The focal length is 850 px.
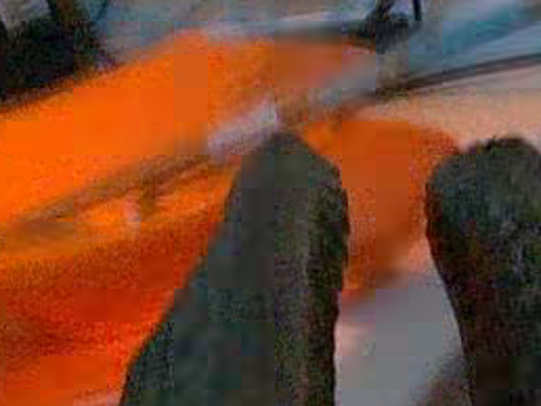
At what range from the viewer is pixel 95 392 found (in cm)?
25.4

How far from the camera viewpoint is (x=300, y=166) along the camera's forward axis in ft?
0.32

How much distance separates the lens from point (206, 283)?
0.08 m

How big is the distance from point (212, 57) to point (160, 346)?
305 millimetres

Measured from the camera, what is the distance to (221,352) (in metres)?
0.07

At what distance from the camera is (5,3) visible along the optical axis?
59.6cm

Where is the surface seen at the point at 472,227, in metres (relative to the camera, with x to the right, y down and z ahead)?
(0.021, 0.002, 0.085)

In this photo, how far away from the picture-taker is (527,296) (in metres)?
0.07

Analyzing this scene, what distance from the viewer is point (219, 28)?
0.55 metres

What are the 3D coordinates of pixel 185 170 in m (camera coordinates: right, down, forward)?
(-0.026, -0.010, 0.263)

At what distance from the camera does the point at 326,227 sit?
8.9 centimetres

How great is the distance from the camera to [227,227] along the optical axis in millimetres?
85

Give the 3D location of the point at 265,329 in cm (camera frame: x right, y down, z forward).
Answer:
(0.0, 1.0, 6.9)
